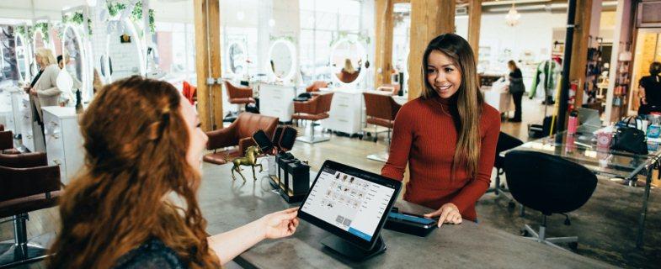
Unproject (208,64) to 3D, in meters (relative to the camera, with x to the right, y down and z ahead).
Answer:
(-1.88, -1.08, 6.80)

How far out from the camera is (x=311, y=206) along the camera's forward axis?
1.56 meters

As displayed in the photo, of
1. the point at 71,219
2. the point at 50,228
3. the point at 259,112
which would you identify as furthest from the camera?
the point at 259,112

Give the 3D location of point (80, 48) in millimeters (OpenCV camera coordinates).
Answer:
(-3367, -1162, 5945)

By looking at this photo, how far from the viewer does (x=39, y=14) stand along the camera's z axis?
883 centimetres

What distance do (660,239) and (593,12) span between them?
4.98 metres

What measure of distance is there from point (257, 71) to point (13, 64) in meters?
5.21

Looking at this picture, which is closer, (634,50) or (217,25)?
(217,25)

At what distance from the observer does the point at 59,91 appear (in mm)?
5859

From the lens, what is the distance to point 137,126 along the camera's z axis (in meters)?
0.83

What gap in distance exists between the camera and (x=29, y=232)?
12.2ft

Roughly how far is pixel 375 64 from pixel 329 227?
30.4 ft

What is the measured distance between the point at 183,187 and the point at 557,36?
16969 mm

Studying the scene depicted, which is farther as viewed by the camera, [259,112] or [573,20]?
[259,112]

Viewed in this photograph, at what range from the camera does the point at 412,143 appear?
78.5 inches

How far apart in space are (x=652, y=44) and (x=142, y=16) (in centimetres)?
1110

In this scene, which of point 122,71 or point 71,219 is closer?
point 71,219

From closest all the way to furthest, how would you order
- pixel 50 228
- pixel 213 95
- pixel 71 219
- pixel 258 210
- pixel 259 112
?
pixel 71 219
pixel 258 210
pixel 50 228
pixel 213 95
pixel 259 112

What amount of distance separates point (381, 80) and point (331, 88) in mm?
1779

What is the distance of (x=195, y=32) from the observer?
6.77m

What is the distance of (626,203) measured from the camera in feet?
14.9

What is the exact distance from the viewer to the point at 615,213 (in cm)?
423

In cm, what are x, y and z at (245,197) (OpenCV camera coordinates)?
(-40, 29, 206)
